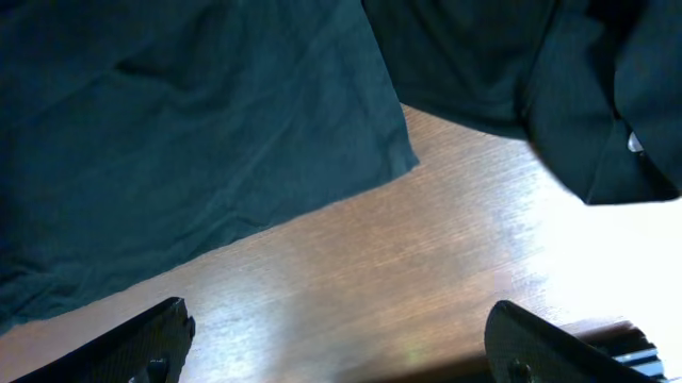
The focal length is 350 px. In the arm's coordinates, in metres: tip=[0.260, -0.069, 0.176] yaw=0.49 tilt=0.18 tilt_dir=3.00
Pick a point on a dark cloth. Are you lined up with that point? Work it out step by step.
Dark cloth: pixel (203, 118)
Spot straight below the gripper: (373, 160)
Offset right in the picture ≈ -0.137 m
Offset up in the picture ≈ 0.029 m
Picture right, in the arm's axes = (cos(yaw), sin(yaw)) = (cos(0.49), sin(0.49)) = (0.882, 0.471)
Picture up, in the arm's axes = (-sin(yaw), cos(yaw)) = (-0.471, 0.882)
Move = offset right × picture right + offset up × picture up = -0.137 × (0.882, 0.471) + 0.029 × (-0.471, 0.882) = (-0.134, -0.039) m
Goal = tip + move = (0.260, -0.069) + (-0.134, -0.039) = (0.126, -0.108) m
Length of the move = √((-0.134)² + (-0.039)²) = 0.140 m
Lined up (within 0.02 m)? 0.140 ≥ 0.02, so no
